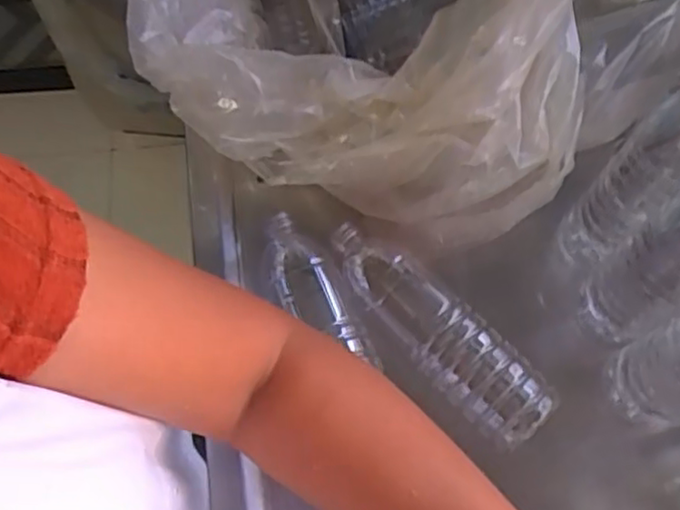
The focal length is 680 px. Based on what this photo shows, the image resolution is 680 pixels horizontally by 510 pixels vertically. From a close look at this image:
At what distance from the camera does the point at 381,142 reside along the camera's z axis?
1.724 ft

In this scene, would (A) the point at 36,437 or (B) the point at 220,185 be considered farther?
(B) the point at 220,185

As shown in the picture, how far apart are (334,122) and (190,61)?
0.12 m

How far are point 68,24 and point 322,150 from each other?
890 millimetres

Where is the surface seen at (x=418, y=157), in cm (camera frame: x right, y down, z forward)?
(6.0, -7.4, 51.5)

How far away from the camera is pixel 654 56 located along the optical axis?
1.791ft

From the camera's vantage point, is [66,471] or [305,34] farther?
[305,34]

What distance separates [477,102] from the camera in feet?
1.62

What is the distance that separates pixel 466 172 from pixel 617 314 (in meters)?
0.15

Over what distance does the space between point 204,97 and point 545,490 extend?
0.42 meters

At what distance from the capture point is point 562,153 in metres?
0.51

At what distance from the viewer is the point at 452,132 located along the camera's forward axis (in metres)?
0.51

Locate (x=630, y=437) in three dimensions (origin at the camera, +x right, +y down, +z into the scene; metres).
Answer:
(0.219, 0.138, 0.513)

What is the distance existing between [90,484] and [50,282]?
0.09 m

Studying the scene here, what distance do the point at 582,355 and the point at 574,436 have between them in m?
0.06

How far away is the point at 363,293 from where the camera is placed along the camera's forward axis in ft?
1.73

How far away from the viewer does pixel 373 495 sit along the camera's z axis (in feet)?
1.10

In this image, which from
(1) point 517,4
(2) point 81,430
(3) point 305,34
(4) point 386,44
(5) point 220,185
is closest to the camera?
(2) point 81,430

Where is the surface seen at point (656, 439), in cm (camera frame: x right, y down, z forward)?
(23.7, 13.8, 50.9)

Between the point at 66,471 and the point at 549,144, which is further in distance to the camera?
the point at 549,144

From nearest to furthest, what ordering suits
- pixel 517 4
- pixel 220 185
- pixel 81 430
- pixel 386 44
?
pixel 81 430, pixel 517 4, pixel 220 185, pixel 386 44

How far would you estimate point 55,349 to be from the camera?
0.25 m

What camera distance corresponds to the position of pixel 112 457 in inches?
11.61
